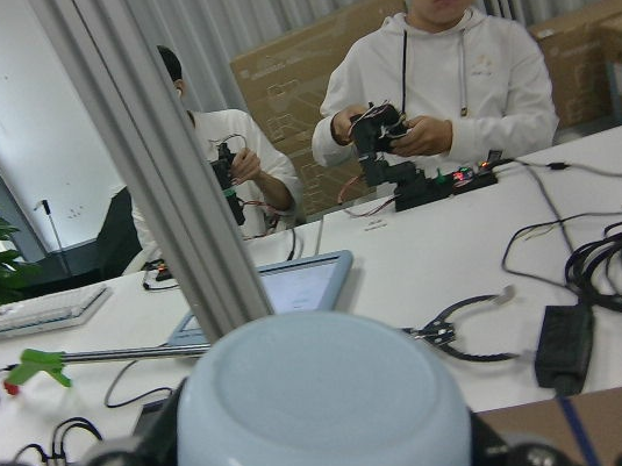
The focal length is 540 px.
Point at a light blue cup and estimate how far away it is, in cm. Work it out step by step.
Position in the image: (304, 395)
Endpoints: (181, 396), (460, 396)
Size in the image = 460 − 181 = 279 px
Actual size ≈ 6.2 cm
Depth = focal length × actual size / size in the image = 540 × 6.2 / 279 = 12.0 cm
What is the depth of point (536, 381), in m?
0.591
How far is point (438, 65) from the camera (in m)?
1.341
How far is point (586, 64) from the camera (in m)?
2.615
